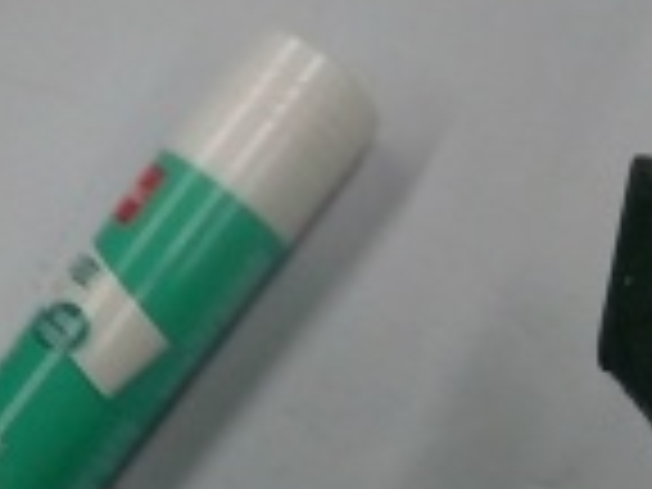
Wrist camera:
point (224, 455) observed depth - 15.4 cm
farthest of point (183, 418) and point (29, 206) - Point (29, 206)
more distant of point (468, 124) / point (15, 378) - Point (468, 124)
